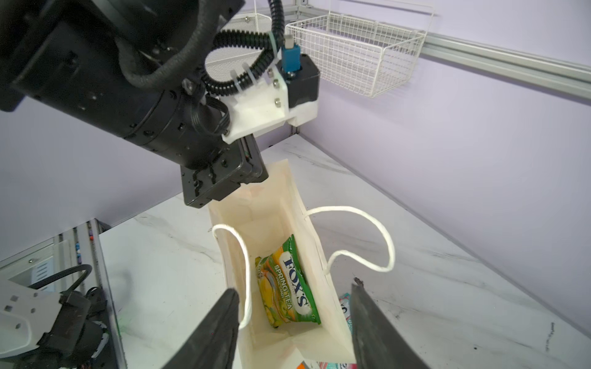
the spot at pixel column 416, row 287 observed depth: 471mm
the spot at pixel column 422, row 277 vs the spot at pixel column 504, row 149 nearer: The spot at pixel column 504, row 149
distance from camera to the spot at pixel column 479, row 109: 418mm
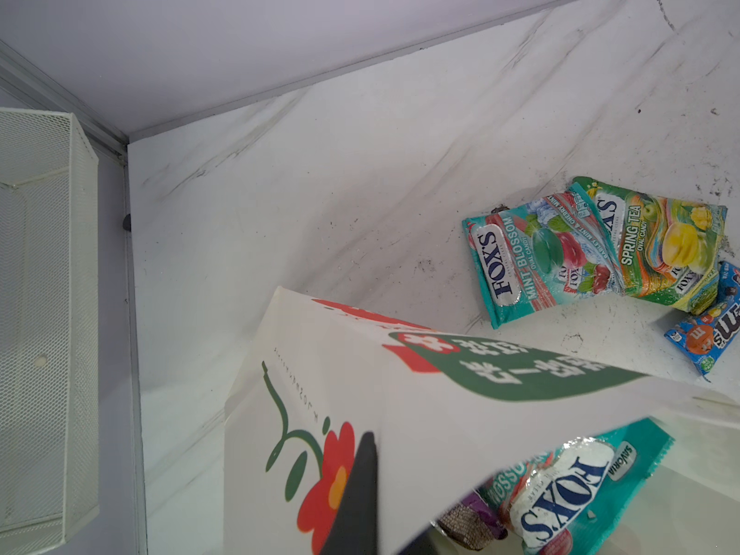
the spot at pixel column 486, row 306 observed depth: 369mm
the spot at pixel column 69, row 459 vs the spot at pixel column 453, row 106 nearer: The spot at pixel column 69, row 459
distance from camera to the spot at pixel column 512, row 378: 90mm
